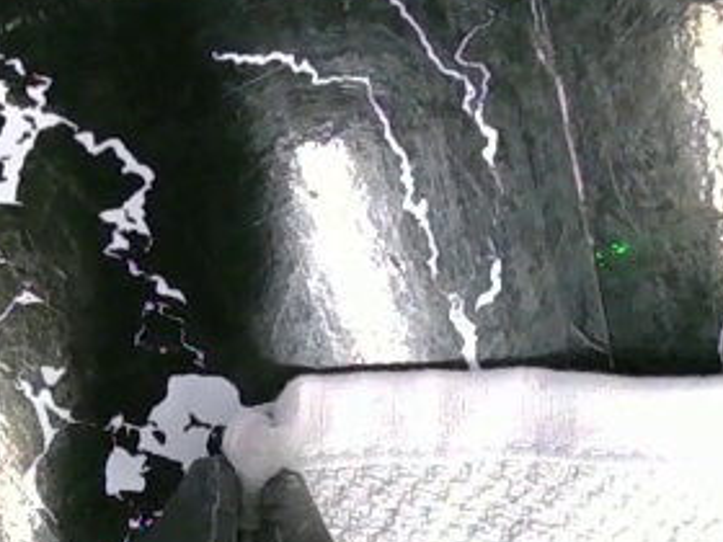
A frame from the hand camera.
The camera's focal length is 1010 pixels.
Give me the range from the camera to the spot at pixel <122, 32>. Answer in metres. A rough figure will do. about 0.13 metres
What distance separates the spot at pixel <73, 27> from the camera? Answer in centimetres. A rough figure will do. about 13 centimetres
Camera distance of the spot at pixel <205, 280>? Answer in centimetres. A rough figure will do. about 14 centimetres
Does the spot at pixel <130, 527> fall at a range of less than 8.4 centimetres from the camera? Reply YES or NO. NO
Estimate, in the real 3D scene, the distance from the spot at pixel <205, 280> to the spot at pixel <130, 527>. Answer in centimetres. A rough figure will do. about 4 centimetres
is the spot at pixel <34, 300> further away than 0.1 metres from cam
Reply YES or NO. YES
